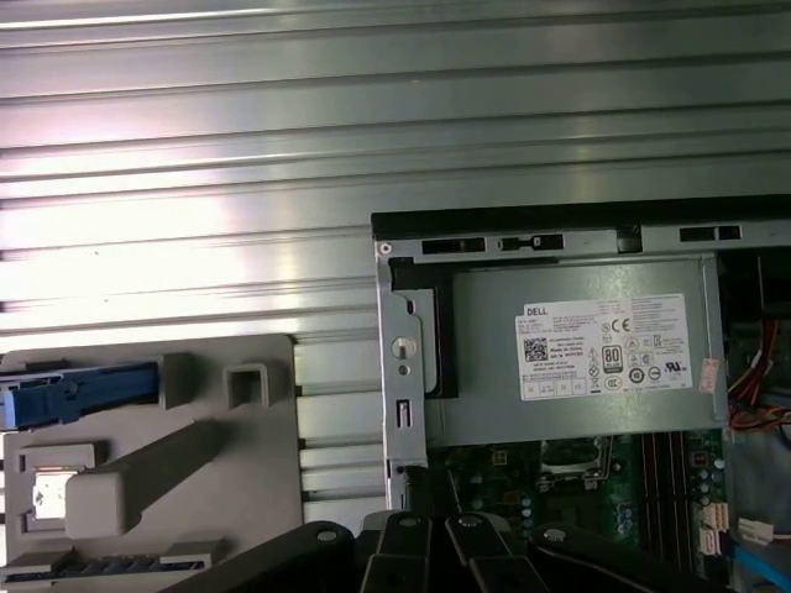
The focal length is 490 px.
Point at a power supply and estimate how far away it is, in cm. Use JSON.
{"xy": [581, 347], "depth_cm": 21.7}
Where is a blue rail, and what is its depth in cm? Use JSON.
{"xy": [80, 389], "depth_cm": 24.8}
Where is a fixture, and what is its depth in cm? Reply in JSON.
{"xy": [249, 496], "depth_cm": 36.3}
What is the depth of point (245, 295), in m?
0.374
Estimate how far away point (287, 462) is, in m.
0.364
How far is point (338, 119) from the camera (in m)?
0.381
